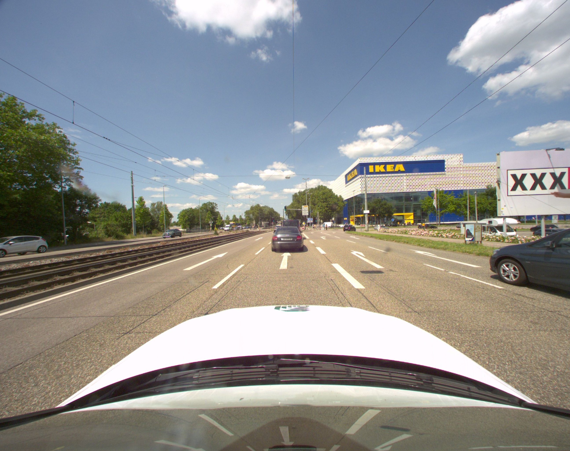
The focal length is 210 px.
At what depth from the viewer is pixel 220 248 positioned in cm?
1423

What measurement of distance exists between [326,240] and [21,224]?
98.8ft

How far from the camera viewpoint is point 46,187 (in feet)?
69.8

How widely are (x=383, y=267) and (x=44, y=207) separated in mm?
33646

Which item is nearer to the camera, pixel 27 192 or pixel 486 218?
pixel 27 192

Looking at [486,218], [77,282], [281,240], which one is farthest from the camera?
[486,218]

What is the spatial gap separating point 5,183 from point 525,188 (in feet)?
129

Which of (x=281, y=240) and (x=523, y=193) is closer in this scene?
(x=281, y=240)

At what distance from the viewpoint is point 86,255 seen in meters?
13.2

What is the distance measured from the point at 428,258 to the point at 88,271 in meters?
13.9

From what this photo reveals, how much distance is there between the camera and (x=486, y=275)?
20.0 feet

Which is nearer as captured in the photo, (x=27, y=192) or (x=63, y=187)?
(x=27, y=192)

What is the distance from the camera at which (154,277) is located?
654 centimetres

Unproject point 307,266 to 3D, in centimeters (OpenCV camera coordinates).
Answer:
(67, 153, 785)

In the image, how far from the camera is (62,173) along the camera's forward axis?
80.1 feet

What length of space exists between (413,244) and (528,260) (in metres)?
10.1

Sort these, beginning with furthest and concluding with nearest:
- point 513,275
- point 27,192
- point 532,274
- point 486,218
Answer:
point 486,218, point 27,192, point 513,275, point 532,274

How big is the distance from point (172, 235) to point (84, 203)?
12217 mm

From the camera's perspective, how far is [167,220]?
5575 centimetres

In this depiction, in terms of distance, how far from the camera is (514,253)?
201 inches

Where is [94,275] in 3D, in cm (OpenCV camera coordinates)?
(-682, 177, 746)

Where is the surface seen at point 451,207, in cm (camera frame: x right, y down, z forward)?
(6073, -618, 7956)

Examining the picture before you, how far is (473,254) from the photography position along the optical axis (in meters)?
9.81
